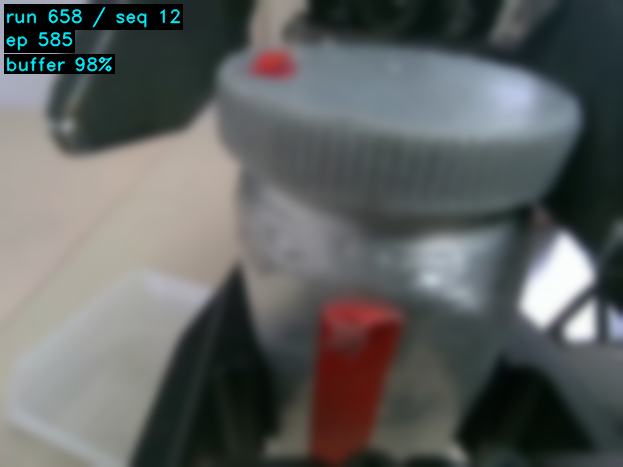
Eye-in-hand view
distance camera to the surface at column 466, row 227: 5.2cm
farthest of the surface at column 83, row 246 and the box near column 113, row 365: the surface at column 83, row 246
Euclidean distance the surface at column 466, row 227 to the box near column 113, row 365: 26.2cm
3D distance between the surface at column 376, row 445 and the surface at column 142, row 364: 22.7cm
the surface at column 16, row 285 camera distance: 31.6cm
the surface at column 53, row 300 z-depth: 30.0cm
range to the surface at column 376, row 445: 6.3cm
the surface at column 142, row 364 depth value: 24.9cm
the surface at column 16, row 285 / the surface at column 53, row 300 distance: 4.6cm
